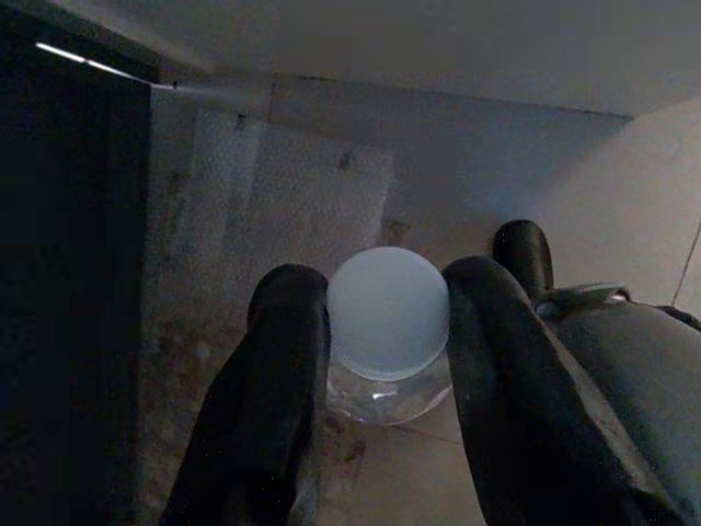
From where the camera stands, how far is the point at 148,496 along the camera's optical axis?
0.857 meters

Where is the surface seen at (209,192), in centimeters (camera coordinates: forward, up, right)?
(69.3, 10.8, -22.4)

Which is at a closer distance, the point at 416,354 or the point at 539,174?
the point at 416,354

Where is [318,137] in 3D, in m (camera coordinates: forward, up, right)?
(0.639, 0.178, -0.052)

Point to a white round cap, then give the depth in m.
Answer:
(390,312), 0.096 m

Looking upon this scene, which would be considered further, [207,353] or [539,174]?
[207,353]

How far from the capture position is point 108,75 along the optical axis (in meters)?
0.606

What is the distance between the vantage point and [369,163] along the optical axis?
629mm

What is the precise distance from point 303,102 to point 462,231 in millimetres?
290

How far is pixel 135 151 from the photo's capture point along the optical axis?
69.6 centimetres

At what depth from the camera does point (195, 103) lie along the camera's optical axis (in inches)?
26.67

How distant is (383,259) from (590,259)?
578mm

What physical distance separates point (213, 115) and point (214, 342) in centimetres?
36.1

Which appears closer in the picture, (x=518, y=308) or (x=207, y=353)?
(x=518, y=308)

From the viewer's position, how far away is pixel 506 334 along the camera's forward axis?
73 millimetres

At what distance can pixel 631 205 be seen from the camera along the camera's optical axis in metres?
0.571

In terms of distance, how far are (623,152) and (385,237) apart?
32.4 centimetres

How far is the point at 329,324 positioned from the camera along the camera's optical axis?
9.5 cm
